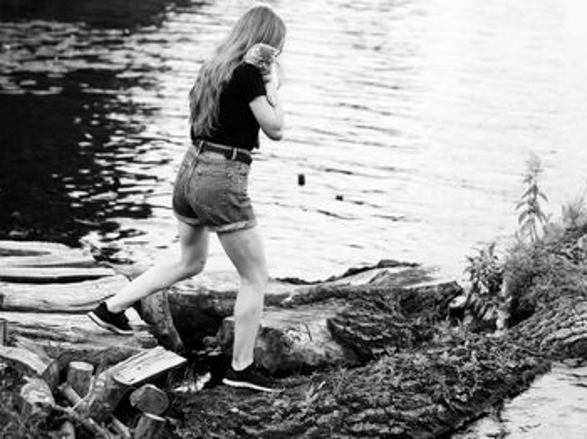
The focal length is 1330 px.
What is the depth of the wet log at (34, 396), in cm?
693.4
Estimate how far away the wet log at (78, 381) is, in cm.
739.5
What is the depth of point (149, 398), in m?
7.367
